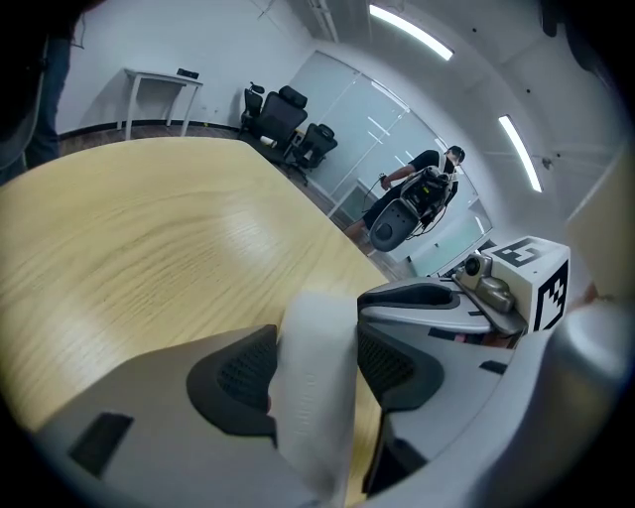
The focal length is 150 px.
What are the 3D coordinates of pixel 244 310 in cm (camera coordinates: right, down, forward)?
(-6.3, 5.2, 12.1)

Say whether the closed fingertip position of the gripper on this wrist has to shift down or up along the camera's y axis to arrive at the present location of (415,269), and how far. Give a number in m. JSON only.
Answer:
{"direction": "down", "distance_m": 0.482}

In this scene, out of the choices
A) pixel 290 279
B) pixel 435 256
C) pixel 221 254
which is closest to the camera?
pixel 221 254

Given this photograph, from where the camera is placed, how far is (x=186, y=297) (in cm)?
9.5

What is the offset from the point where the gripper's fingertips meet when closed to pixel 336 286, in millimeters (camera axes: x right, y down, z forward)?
(24, 0, 111)

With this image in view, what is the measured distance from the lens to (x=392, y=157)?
8.656 feet

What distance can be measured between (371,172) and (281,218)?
3.366 metres

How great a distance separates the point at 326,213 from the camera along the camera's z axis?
8.981 feet

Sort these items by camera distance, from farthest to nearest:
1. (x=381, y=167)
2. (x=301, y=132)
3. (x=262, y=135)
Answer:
(x=381, y=167), (x=301, y=132), (x=262, y=135)

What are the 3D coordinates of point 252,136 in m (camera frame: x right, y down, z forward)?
(-0.768, -1.393, 1.494)

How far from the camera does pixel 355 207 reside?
3.306 metres

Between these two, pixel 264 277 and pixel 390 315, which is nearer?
pixel 390 315

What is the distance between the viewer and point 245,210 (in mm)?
191

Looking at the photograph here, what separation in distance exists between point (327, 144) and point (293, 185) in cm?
254.9

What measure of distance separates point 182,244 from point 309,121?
152.16 inches

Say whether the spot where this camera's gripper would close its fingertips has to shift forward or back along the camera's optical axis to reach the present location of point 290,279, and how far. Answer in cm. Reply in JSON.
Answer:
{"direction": "forward", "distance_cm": 6.4}

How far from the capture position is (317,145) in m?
2.315

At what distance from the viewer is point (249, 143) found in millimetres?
1305

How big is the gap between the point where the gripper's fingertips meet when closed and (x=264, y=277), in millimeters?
80

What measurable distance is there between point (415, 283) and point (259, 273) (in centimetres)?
16.4

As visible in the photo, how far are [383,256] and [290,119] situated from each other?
301.6cm

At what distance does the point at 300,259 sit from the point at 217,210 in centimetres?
12.3

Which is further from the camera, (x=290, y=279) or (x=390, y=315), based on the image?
(x=290, y=279)

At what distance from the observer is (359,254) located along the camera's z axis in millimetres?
341

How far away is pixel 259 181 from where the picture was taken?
25.7cm

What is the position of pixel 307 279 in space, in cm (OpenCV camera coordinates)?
(-1.1, 3.7, 19.1)

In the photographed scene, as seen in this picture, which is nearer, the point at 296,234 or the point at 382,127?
the point at 296,234
